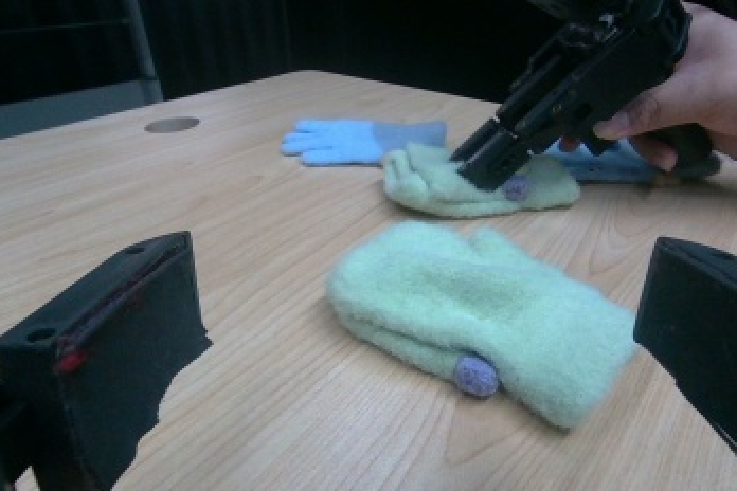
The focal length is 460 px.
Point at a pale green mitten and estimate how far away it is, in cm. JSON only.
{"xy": [426, 187], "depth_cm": 26.3}
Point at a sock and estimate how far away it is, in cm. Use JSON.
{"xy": [445, 295], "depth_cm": 17.7}
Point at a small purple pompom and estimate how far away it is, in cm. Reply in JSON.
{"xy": [475, 379], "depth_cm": 15.5}
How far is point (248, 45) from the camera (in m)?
1.574
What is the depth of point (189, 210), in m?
0.285
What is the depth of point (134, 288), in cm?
7.1
